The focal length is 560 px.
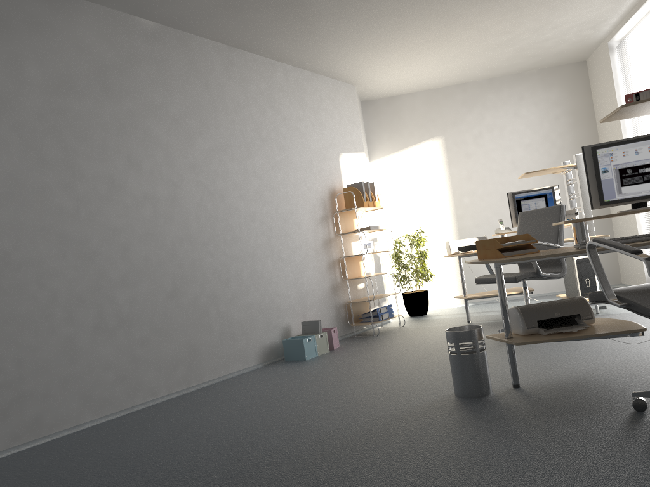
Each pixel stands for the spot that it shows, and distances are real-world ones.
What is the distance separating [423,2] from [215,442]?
401 centimetres

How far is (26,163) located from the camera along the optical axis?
360 cm

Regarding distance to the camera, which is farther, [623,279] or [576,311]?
[623,279]

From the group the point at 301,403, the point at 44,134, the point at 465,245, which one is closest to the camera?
the point at 301,403

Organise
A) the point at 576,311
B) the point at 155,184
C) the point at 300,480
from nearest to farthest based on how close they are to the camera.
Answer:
the point at 300,480 < the point at 576,311 < the point at 155,184

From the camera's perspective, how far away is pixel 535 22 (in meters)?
5.80

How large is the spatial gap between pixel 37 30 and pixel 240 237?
2223mm

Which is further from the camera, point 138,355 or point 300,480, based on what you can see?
point 138,355

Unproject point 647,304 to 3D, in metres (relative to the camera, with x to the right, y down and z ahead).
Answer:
(1.28, 0.24, 2.24)

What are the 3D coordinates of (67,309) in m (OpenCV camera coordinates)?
(-1.69, 0.43, 3.69)

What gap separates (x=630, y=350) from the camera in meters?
3.67

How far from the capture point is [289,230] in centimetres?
564

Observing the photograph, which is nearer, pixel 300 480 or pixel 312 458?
pixel 300 480

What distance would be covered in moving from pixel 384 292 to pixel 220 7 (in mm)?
3845

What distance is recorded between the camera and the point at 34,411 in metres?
3.44

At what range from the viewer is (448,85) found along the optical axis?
767 cm

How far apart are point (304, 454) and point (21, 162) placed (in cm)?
257

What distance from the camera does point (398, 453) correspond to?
2389mm

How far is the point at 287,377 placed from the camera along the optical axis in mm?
4380

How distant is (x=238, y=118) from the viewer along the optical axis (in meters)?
5.26

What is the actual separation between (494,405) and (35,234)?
2.94 metres

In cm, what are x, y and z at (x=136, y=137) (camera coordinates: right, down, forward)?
(-145, -81, 431)

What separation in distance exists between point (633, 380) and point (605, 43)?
5.10m
